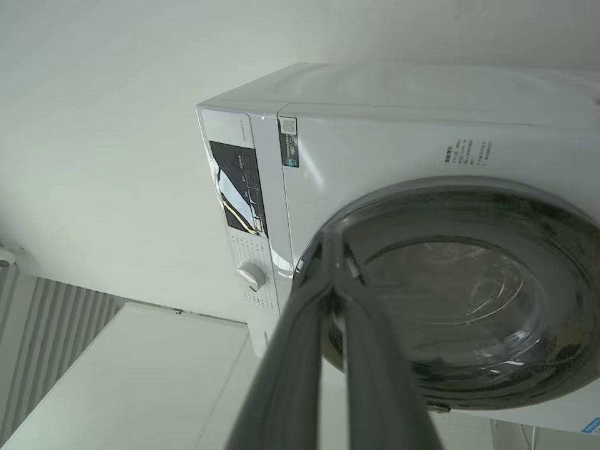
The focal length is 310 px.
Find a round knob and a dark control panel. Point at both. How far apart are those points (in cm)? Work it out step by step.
Round knob: pixel (251, 275), depth ≈ 54.0 cm
Dark control panel: pixel (240, 188), depth ≈ 45.5 cm
Offset across the image ≈ 14.4 cm
Depth offset = 54.0 - 45.5 = 8.5 cm
Straight-line distance = √(offset across the image² + depth offset²) = √(14.4² + 8.5²) = 16.7 cm
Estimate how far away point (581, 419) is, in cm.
58.3
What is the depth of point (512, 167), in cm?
34.3
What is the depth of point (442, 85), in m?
0.49
